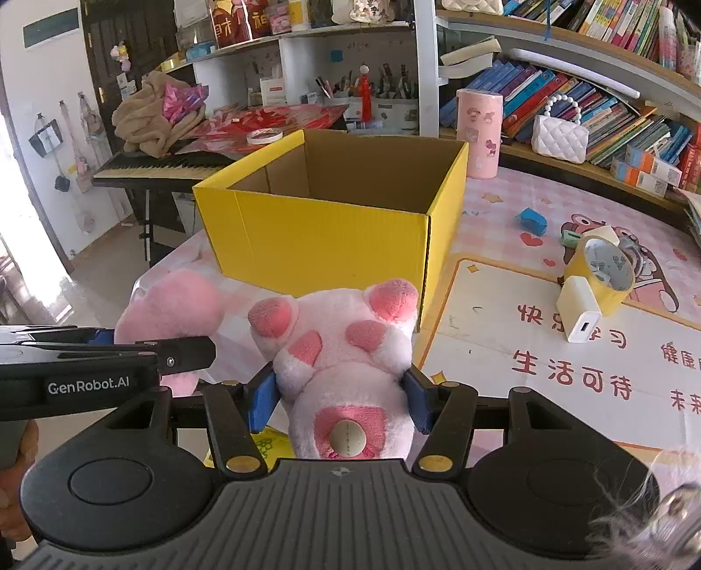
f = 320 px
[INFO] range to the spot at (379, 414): 111 mm
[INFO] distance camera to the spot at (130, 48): 1194 mm
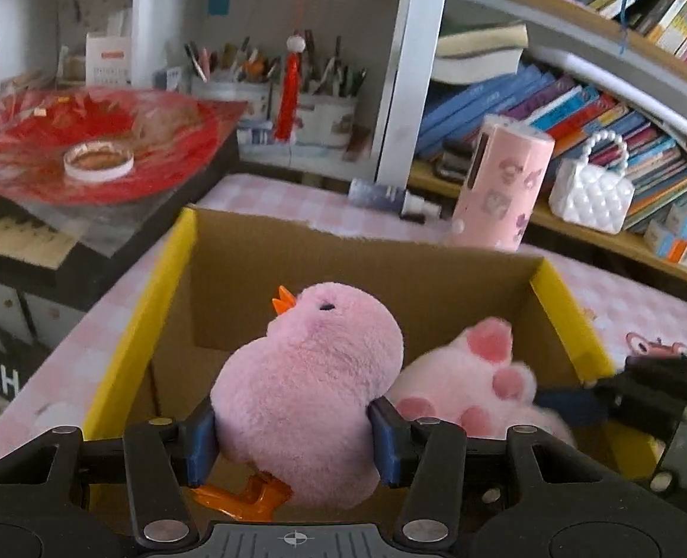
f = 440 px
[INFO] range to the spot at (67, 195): 360 mm
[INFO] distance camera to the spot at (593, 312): 467 mm
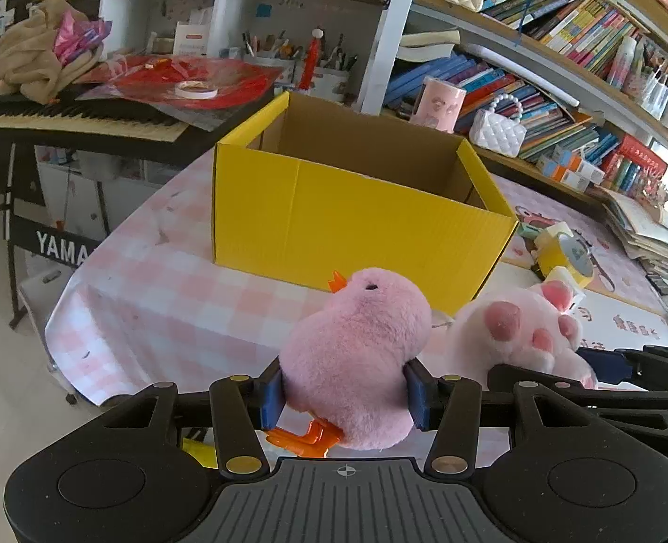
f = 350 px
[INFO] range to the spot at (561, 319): 165 mm
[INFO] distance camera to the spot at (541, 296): 175 mm
